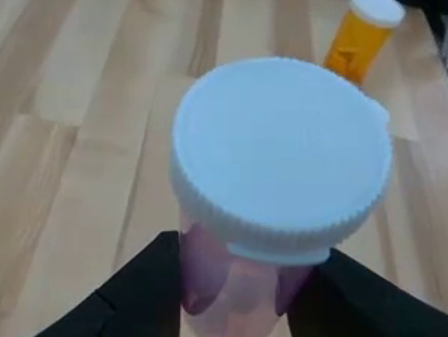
Prompt: I'd like to know the width of the white cap near <280, 155>.
Response: The width across the white cap near <280, 155> works out to 0.025 m.

Prompt: camera to the white cap near <280, 155> distance pls
Response: From the lens, the white cap near <280, 155> is about 0.056 m away.

